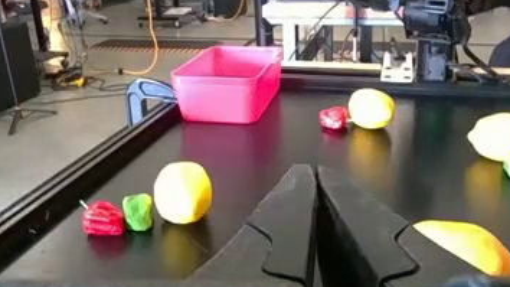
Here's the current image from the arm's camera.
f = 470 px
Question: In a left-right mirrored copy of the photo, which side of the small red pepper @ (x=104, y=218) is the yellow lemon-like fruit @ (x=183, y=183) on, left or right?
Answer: Left.

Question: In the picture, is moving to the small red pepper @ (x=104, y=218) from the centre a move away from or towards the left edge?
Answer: Towards.

